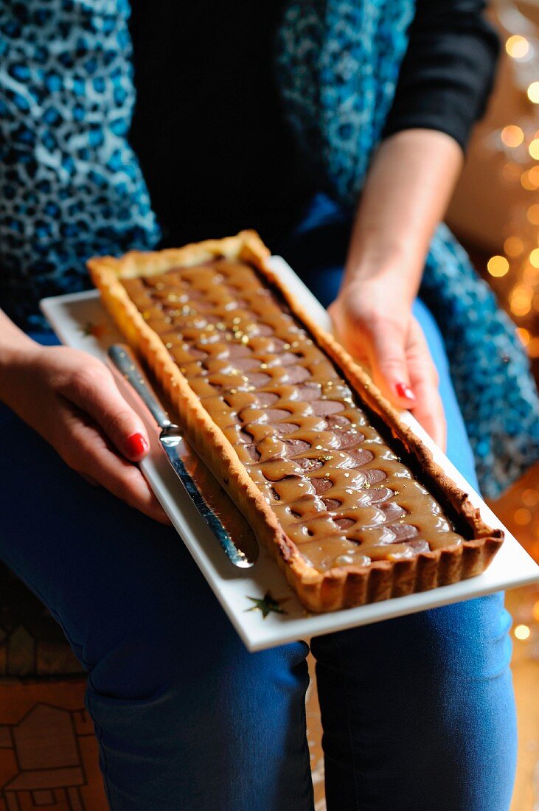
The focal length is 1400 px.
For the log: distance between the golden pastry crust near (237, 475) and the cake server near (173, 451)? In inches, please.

A straight line from the golden pastry crust near (237, 475) to the cake server near (173, 451) would be 2.6 in long.

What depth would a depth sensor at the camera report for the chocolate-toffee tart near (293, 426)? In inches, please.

The depth of the chocolate-toffee tart near (293, 426) is 37.1 in.

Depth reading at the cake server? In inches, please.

The camera is separated from the cake server by 37.0 in.

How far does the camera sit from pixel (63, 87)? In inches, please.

By my estimate, pixel (63, 87) is 43.1 in from the camera.

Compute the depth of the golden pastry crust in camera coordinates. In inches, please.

The depth of the golden pastry crust is 35.1 in.

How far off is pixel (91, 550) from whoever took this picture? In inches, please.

Pixel (91, 550) has a depth from the camera of 37.3 in.

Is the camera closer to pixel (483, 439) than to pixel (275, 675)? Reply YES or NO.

NO

